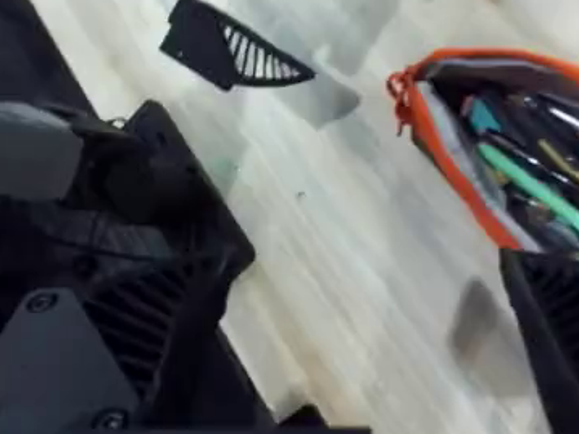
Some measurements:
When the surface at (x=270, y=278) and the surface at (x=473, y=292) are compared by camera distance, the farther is the surface at (x=270, y=278).
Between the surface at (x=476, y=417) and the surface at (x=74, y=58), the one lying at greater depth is the surface at (x=74, y=58).
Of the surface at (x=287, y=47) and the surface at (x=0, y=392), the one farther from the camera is the surface at (x=287, y=47).
